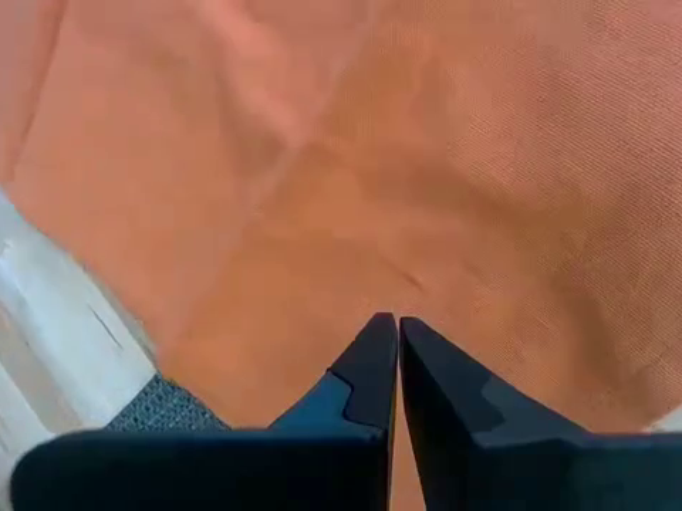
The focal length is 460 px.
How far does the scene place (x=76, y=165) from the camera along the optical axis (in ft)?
0.625

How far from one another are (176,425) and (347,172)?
0.128m

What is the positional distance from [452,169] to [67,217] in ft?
0.538

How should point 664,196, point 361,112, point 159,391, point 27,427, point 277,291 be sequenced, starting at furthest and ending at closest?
1. point 27,427
2. point 159,391
3. point 277,291
4. point 361,112
5. point 664,196

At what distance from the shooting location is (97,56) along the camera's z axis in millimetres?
176

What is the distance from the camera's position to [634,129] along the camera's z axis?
106mm

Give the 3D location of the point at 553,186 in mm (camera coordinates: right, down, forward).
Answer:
(55, -18, 116)

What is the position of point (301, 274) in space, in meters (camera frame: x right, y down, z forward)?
(-0.013, 0.006, 0.153)

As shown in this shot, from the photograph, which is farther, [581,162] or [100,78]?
[100,78]

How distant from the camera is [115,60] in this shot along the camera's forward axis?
0.565 ft

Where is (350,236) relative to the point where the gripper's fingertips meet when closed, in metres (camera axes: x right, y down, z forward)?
(-0.011, -0.025, 0.034)

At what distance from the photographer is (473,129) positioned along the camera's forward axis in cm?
12.2

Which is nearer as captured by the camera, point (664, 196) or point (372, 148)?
point (664, 196)

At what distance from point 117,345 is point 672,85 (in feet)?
0.693

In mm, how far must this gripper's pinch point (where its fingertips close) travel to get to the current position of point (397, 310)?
32

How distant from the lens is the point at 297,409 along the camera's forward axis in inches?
2.54

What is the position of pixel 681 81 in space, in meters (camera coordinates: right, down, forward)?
(0.077, -0.039, 0.101)

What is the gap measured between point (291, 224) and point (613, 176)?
0.093 m

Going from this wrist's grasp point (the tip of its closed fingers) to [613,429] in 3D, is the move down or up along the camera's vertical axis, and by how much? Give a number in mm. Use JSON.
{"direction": "down", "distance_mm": 27}

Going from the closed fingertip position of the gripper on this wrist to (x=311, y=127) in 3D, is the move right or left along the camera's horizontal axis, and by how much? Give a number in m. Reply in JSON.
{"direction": "left", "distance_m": 0.023}

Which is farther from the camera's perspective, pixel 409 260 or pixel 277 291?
pixel 277 291

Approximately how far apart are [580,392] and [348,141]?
96 mm

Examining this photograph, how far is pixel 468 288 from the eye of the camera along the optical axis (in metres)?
0.130

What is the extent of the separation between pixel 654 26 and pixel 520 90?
3.1 centimetres

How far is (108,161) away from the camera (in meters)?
0.182

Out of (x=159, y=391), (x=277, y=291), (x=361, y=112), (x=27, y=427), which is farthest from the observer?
(x=27, y=427)

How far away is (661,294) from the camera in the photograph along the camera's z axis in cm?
10.9
